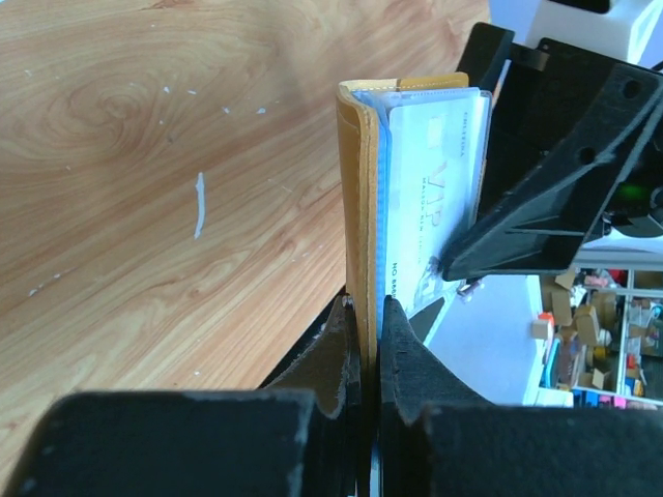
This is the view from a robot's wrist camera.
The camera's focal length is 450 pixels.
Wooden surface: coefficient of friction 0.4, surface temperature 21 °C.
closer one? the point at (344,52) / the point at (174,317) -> The point at (174,317).
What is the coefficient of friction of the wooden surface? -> The wooden surface's coefficient of friction is 0.4.
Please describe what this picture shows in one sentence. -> A tan wallet with a pale card in a clear sleeve is held upright between dark gripper fingers beside a worn wood-grain surface, with another black gripper reaching in at the right and cluttered shelves in the background.
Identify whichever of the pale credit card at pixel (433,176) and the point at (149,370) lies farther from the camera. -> The point at (149,370).
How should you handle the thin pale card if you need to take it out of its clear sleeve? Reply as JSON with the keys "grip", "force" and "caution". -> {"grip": "pinch the card by its exposed edge", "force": "light", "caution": "slide it out straight without bending it or tearing the sleeve"}
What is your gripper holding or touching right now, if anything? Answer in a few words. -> A tan wallet or card holder
